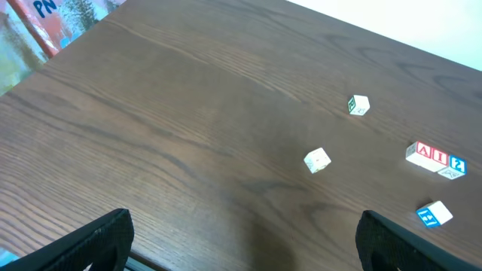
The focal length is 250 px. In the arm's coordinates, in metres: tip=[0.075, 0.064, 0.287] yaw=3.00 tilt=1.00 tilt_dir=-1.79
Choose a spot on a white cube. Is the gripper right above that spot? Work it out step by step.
White cube: at (317, 160)
Where the gripper would land: (216, 264)
Error right in the image: about 0.164 m
Error up in the image: about 0.162 m
Image right, in the arm's axes = (cos(yaw), sin(yaw)) = (cos(3.00), sin(3.00)) = (-0.990, 0.141)
Image up, in the arm's axes = (-sin(yaw), cos(yaw)) = (-0.141, -0.990)
Move = error right * image right + error up * image up = 0.164 * (-0.990, 0.141) + 0.162 * (-0.141, -0.990) = (-0.185, -0.137) m
Target = tip + move = (0.075, 0.064) + (-0.185, -0.137) = (-0.110, -0.073) m
Distance to move = sqrt((-0.185)^2 + (-0.137)^2) = 0.230 m
Lined up (within 0.02 m)? 0.230 >= 0.02, so no
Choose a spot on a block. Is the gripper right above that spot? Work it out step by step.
Block: at (434, 214)
Where the gripper would land: (216, 264)
Error right in the image: about 0.350 m
Error up in the image: about 0.076 m
Image right, in the arm's axes = (cos(yaw), sin(yaw)) = (cos(3.00), sin(3.00)) = (-0.990, 0.141)
Image up, in the arm's axes = (-sin(yaw), cos(yaw)) = (-0.141, -0.990)
Move = error right * image right + error up * image up = 0.350 * (-0.990, 0.141) + 0.076 * (-0.141, -0.990) = (-0.357, -0.026) m
Target = tip + move = (0.075, 0.064) + (-0.357, -0.026) = (-0.282, 0.038) m
Distance to move = sqrt((-0.357)^2 + (-0.026)^2) = 0.358 m
Lined up (within 0.02 m)? 0.358 >= 0.02, so no
